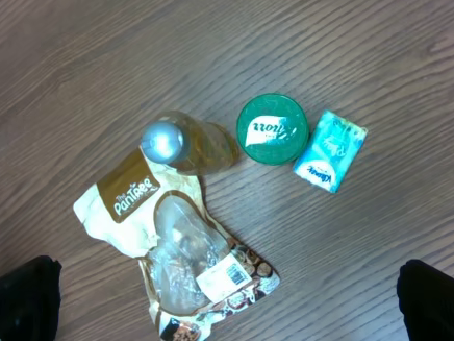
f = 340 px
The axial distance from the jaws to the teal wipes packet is 25.3 cm.
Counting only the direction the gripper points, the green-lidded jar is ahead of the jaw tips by 21.0 cm.
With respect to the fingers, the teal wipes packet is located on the right.
